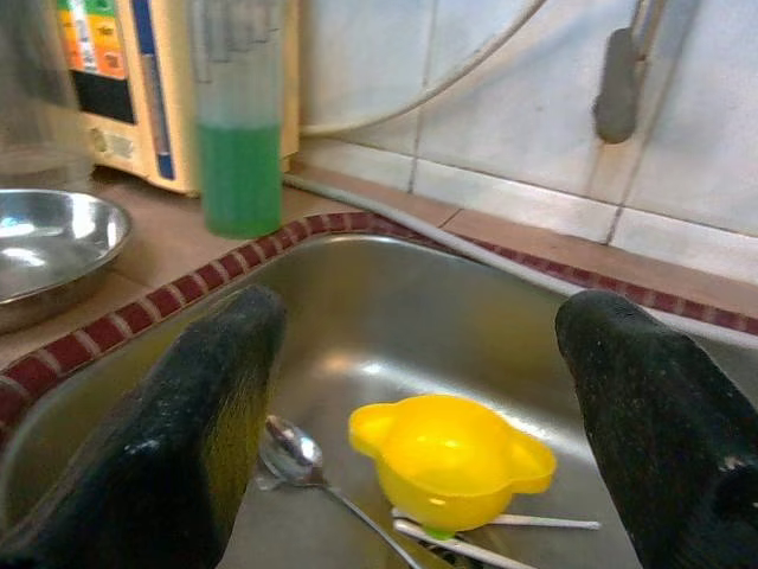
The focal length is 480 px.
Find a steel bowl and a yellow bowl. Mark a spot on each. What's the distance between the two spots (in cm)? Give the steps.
Steel bowl: at (62, 237), depth ≈ 31.5 cm
Yellow bowl: at (454, 462), depth ≈ 33.3 cm
Offset across the image ≈ 30.6 cm
Depth offset = 33.3 - 31.5 = 1.8 cm
Total distance = sqrt(offset across the image^2 + depth offset^2) = sqrt(30.6^2 + 1.8^2) = 30.7 cm
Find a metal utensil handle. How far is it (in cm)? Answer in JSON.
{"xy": [333, 491], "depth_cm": 34.8}
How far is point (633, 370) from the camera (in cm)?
7.4
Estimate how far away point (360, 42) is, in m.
0.441
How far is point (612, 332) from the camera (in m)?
0.081
